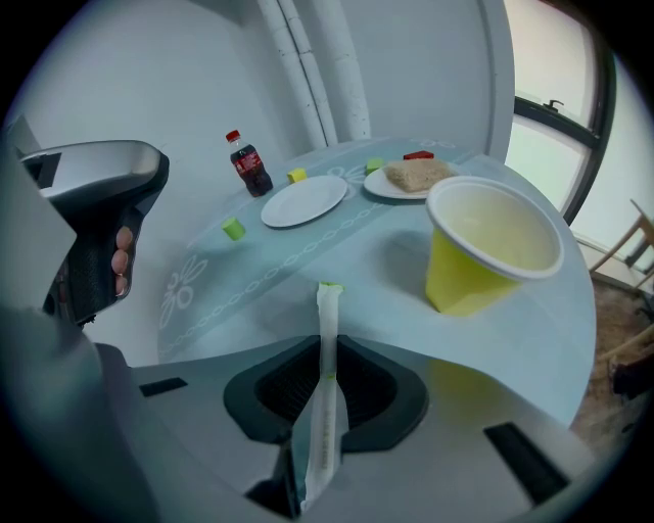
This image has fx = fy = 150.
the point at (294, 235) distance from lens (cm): 20
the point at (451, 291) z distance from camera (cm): 8
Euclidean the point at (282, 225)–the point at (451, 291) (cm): 20
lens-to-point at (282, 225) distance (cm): 21
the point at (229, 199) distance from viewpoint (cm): 42
